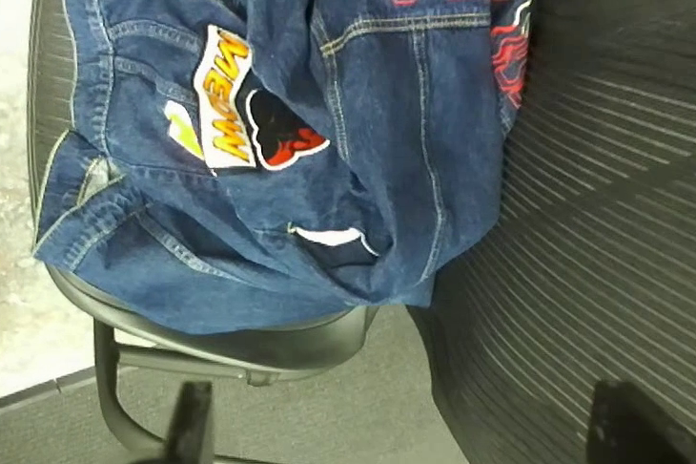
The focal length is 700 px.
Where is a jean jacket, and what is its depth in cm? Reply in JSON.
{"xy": [270, 194], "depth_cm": 60.9}
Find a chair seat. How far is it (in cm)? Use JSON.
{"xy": [275, 349], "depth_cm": 82.0}
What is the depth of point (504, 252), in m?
0.66
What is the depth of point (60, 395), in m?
1.41
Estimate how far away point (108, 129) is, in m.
0.68
